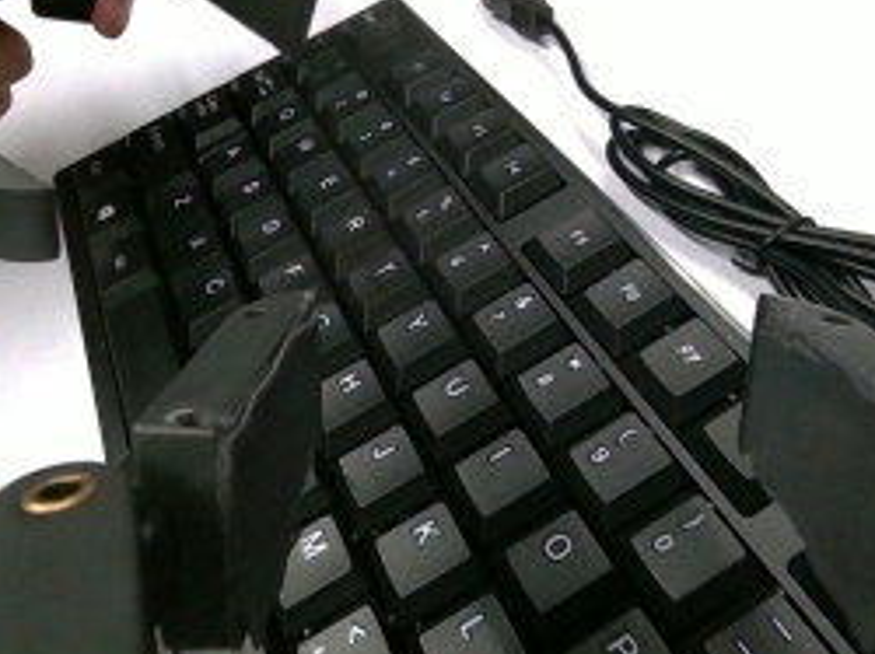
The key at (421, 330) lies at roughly 6.4in from the camera.
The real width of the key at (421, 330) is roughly 0.6in.
